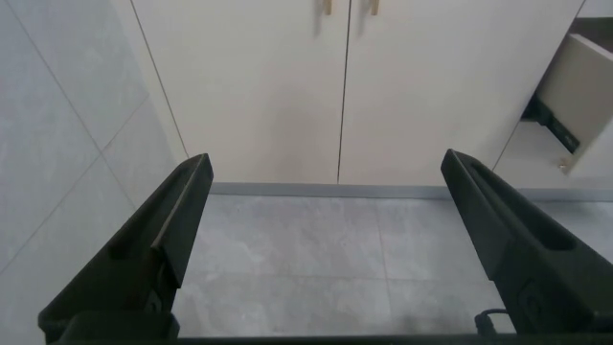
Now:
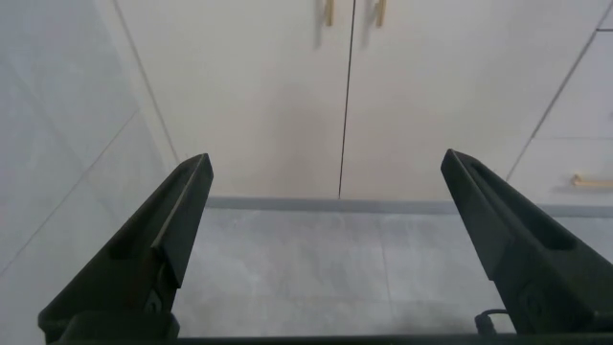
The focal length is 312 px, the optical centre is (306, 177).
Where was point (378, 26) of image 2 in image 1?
[373, 14]
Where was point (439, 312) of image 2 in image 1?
[433, 290]
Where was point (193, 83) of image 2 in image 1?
[200, 71]
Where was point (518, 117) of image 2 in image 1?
[507, 101]
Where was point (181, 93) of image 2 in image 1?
[188, 80]
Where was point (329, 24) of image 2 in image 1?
[327, 13]
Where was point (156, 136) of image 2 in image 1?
[164, 122]
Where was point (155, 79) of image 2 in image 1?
[164, 66]
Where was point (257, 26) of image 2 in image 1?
[259, 15]
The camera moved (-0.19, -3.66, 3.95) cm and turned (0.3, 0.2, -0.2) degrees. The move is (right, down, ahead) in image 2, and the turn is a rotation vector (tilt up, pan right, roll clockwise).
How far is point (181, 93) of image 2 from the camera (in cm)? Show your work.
In image 1: (188, 80)
Lens distortion: small
With the camera's turn undone = (188, 80) rotated by (-0.3, -0.2, 0.2) degrees = (187, 81)
Disparity in y = 81 - 93 = -12 px
Pixels from centre = 81 - 177 = -96 px
Depth = (focal length · move down - pixels from centre · move ahead) / disparity = (312 · (-3.66) - (-96) · 3.95) / (-12) = (-1141.92 - (-379.2)) / (-12) = -762.72 / (-12) = 63.6 cm
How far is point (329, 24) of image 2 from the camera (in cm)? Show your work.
In image 1: (327, 13)
Lens distortion: small
With the camera's turn undone = (327, 13) rotated by (-0.3, -0.2, 0.2) degrees = (326, 15)
Disparity in y = 15 - 24 = -9 px, too small to triangulate
Estimated depth ≈ 53.0 cm
